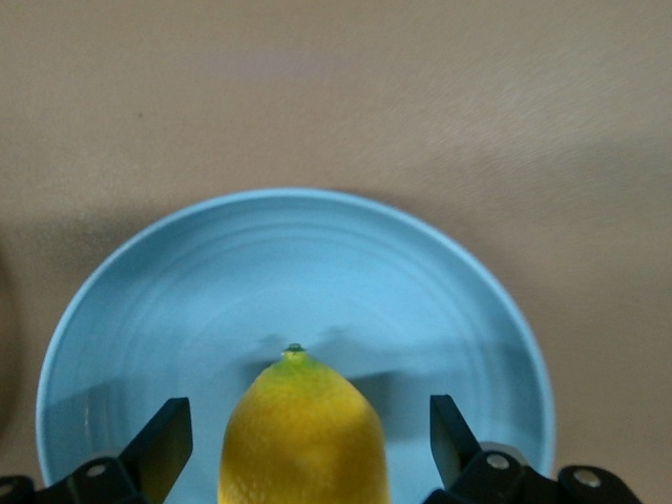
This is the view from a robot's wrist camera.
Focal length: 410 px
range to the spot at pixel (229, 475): 13.1 cm
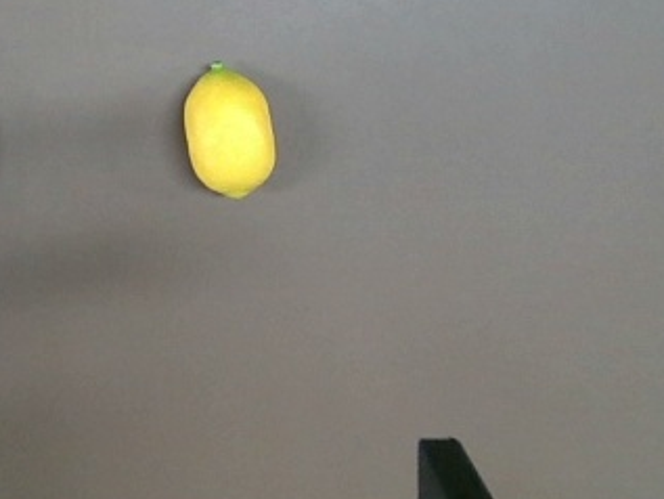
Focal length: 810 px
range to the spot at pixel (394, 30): 57.4 cm
